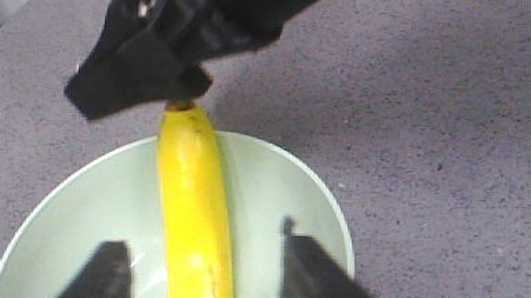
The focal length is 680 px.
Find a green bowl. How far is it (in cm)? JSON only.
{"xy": [108, 202], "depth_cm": 43.1}
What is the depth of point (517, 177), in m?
0.45
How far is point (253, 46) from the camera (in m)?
0.29
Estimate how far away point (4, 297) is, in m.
0.36
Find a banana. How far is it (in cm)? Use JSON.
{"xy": [191, 173], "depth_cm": 39.0}
